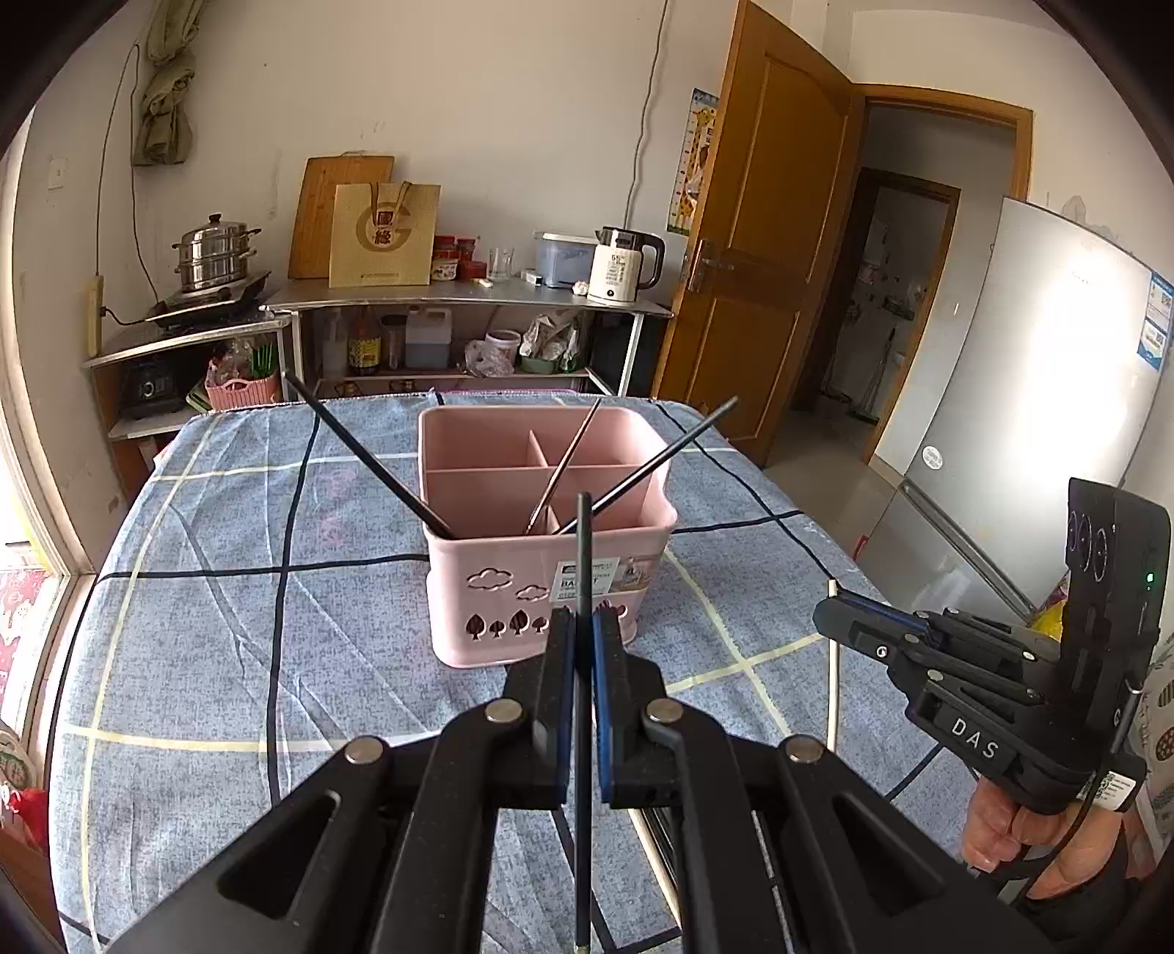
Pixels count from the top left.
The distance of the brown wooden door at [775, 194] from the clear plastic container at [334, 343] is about 157.4 cm.
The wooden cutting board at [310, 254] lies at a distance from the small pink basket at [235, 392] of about 54.9 cm.
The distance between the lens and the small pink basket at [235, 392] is 92.8 cm.
